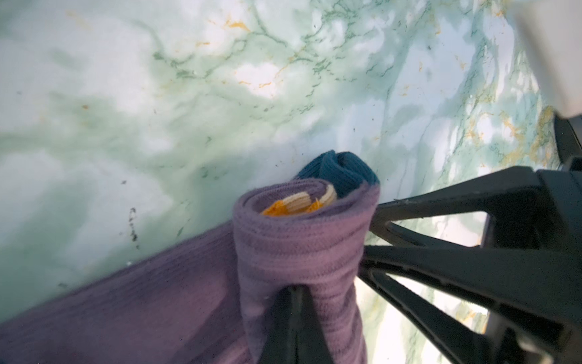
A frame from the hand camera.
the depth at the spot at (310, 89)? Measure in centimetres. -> roughly 12.0 cm
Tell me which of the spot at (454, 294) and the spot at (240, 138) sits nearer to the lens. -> the spot at (454, 294)
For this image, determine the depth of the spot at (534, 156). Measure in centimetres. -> roughly 28.1 cm
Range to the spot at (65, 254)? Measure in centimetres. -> roughly 8.1 cm
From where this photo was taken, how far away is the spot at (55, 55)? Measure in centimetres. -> roughly 7.3 cm
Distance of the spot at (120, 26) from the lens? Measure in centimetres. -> roughly 8.0 cm
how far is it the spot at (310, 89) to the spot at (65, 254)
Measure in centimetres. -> roughly 12.0 cm
